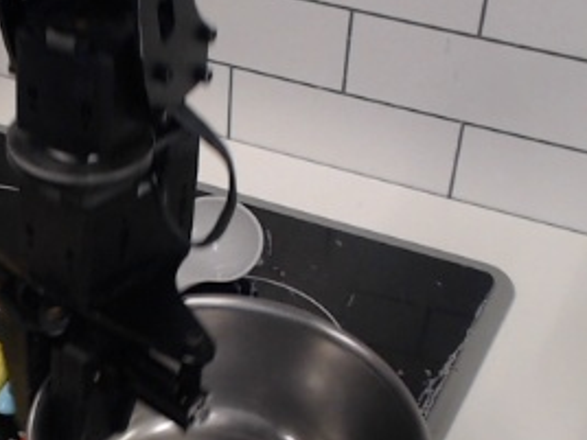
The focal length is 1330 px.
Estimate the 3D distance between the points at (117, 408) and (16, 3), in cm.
13.5
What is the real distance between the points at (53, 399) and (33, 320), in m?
0.040
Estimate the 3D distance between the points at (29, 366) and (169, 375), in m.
0.053
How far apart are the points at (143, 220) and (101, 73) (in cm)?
5.7
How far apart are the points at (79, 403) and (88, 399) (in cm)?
0.5
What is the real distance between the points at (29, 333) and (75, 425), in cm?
3.1
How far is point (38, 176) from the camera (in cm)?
35.0
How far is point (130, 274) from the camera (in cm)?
38.8
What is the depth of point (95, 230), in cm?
36.4
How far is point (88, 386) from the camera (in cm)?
39.0
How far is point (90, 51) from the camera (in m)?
0.329
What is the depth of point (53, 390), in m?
0.433
